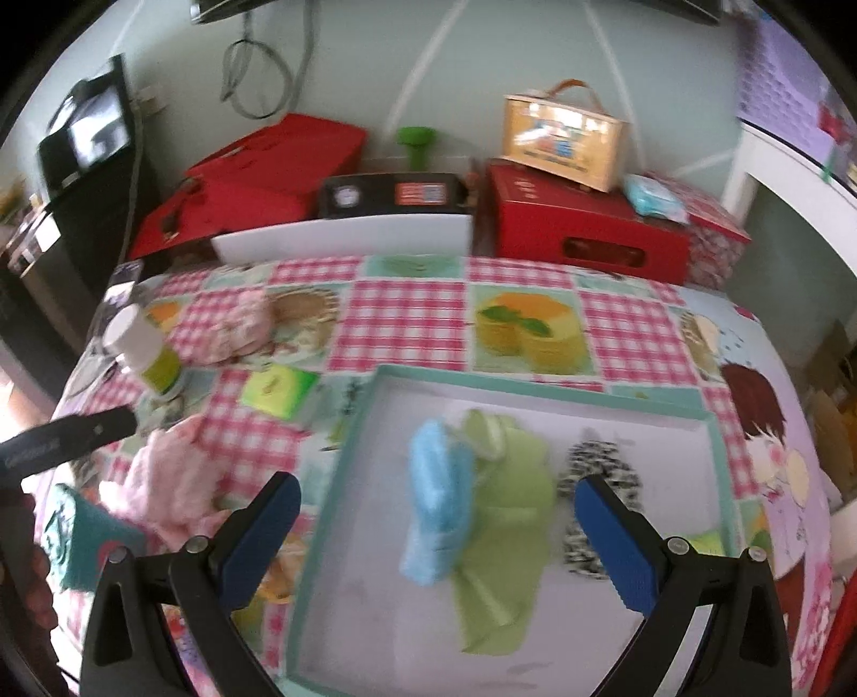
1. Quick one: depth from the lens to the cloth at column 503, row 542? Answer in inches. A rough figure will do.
7 inches.
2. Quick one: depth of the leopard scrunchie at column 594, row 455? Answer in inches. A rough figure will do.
8 inches.
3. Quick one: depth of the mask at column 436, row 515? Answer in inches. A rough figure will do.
6 inches.
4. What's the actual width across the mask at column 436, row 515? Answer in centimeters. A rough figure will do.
3 centimeters.
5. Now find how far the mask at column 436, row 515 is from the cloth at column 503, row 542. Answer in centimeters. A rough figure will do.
6 centimeters.
